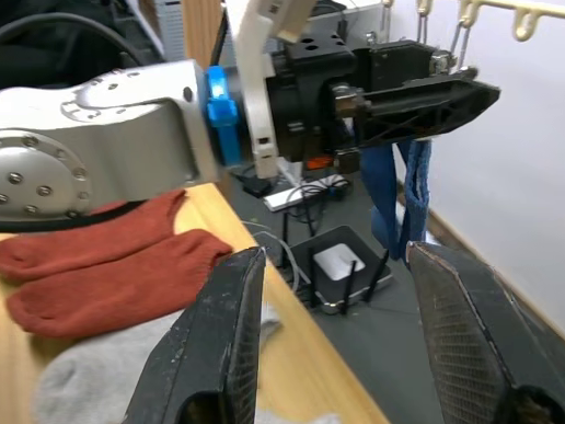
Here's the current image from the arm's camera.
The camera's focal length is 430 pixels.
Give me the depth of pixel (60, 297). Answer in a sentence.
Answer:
The picture puts pixel (60, 297) at a depth of 36.7cm.
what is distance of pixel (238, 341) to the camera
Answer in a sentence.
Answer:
Pixel (238, 341) appears at a camera distance of 6.9cm.
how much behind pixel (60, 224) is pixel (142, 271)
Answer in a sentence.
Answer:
From the camera, pixel (142, 271) is more distant than pixel (60, 224) by 19.4cm.
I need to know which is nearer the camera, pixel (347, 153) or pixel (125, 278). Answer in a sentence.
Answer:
For pixel (347, 153) versus pixel (125, 278), closer to the camera is pixel (347, 153).
